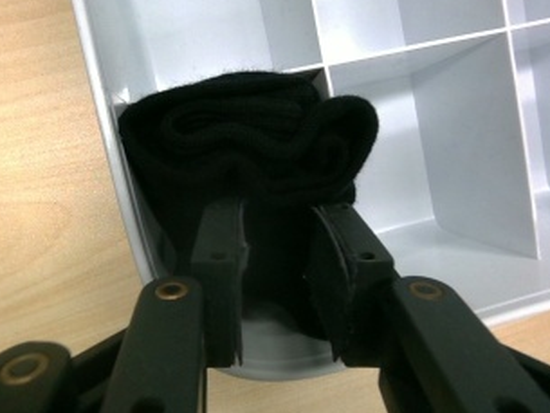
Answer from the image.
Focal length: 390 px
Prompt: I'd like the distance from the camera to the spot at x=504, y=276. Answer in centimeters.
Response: Its depth is about 13.9 cm.

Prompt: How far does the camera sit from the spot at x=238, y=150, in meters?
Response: I'd say 0.102 m.

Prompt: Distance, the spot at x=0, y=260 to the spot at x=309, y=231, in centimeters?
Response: About 13.5 cm, straight-line.

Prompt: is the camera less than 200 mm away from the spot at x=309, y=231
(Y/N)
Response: Y

